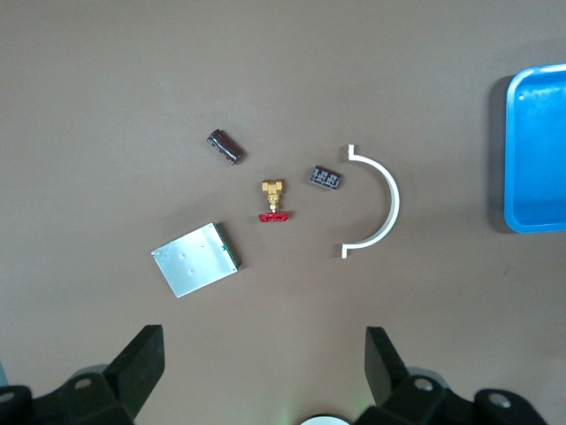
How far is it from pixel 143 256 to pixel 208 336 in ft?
0.67

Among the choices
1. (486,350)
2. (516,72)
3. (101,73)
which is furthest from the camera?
(486,350)

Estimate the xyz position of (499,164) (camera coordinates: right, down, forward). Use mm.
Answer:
(366, -89, 584)

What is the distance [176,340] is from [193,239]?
23.4 centimetres

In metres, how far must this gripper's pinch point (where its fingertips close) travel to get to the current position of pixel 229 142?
0.48

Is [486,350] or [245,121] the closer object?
[245,121]

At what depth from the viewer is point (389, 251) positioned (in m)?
0.63

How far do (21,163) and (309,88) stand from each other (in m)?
0.55

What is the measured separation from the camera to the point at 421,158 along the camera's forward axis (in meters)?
0.59

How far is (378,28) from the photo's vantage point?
1.819 ft

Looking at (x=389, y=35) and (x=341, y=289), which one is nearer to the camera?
(x=389, y=35)

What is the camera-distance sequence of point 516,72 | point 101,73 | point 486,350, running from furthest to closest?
point 486,350 > point 101,73 > point 516,72

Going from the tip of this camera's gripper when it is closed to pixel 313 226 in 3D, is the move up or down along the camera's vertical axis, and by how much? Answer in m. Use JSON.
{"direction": "up", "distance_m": 0.044}

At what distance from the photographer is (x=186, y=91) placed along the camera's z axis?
23.41 inches

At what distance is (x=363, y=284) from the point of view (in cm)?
64.3

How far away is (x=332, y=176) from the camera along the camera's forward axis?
0.58 m

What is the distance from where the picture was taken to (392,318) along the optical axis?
652 millimetres

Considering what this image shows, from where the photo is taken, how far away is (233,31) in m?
0.57

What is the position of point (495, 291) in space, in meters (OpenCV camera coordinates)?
(0.388, 0.139, 0.629)

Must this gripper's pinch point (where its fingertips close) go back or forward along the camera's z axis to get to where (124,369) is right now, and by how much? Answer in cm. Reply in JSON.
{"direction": "back", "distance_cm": 4.9}

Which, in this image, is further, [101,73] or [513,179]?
[101,73]

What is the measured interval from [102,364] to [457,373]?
2.378 feet

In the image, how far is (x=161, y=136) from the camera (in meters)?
0.61

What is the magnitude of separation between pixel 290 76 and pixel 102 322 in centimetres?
60.6

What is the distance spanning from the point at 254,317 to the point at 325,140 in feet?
1.19

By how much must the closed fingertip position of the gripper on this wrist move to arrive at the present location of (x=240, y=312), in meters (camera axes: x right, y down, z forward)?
(-0.079, 0.127, 0.507)

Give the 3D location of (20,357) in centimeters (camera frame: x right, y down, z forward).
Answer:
(-56.5, 30.0, 72.5)
